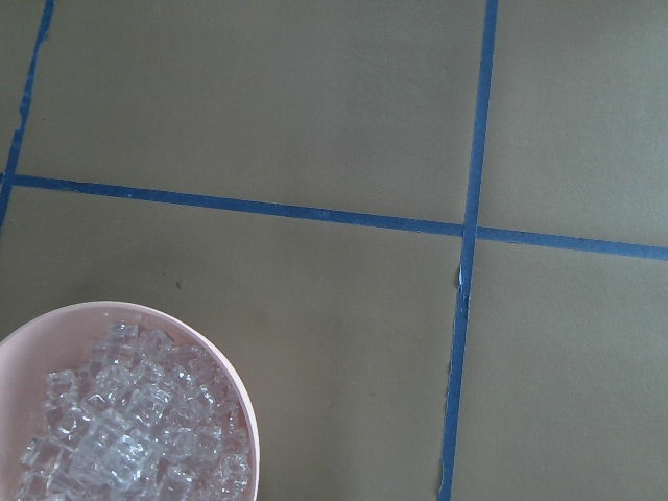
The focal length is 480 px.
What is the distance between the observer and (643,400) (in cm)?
37.4

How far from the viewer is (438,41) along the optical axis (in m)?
0.42

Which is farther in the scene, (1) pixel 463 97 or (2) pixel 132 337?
(1) pixel 463 97

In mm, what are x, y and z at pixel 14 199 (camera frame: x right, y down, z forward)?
(-284, -43, 426)

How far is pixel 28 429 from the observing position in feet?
1.17

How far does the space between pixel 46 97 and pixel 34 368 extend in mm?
245

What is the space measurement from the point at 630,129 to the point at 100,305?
17.07 inches

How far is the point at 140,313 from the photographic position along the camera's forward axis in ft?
1.05

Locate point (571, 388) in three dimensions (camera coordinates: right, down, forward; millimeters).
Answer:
(185, 110, 378)

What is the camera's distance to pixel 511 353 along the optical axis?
0.38 m

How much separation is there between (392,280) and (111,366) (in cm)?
22.5

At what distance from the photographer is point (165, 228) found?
0.41 m

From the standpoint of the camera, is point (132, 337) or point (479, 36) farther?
point (479, 36)

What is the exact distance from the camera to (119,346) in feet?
1.17

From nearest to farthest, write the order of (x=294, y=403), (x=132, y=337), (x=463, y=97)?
(x=132, y=337), (x=294, y=403), (x=463, y=97)

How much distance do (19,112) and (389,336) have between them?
38.8cm

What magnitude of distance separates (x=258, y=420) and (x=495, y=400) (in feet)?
0.62

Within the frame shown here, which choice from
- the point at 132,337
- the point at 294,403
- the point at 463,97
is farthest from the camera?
the point at 463,97

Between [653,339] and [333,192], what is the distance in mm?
282

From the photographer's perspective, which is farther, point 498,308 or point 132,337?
point 498,308

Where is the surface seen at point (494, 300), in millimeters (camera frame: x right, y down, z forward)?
(129, 41, 391)

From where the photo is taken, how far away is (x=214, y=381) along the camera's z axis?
35.3 centimetres

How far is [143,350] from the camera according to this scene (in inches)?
14.09
